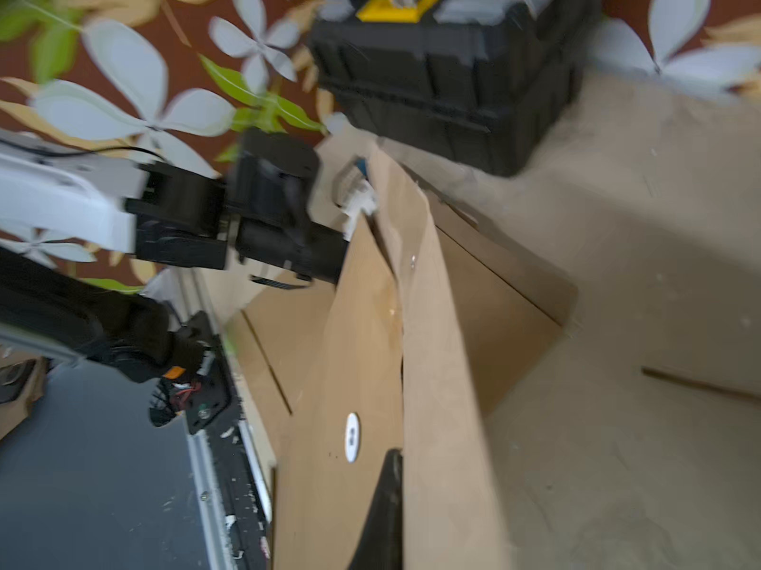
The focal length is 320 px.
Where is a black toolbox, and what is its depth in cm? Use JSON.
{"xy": [461, 84], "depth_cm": 36.5}
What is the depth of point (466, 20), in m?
0.34
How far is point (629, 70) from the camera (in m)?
0.48
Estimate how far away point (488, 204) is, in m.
0.45
